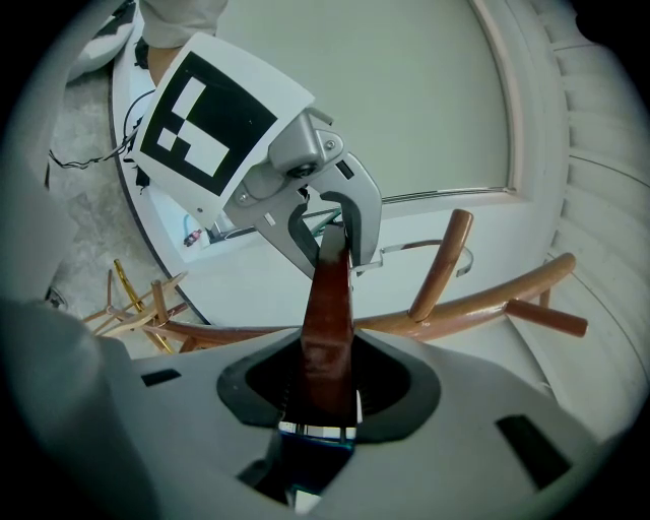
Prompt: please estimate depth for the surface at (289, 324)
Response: 1008 mm

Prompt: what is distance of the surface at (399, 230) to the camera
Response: 620 mm

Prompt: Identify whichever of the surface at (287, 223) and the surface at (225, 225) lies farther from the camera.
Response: the surface at (225, 225)

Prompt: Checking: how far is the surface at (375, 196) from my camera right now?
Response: 106 mm

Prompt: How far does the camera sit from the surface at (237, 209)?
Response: 107 mm

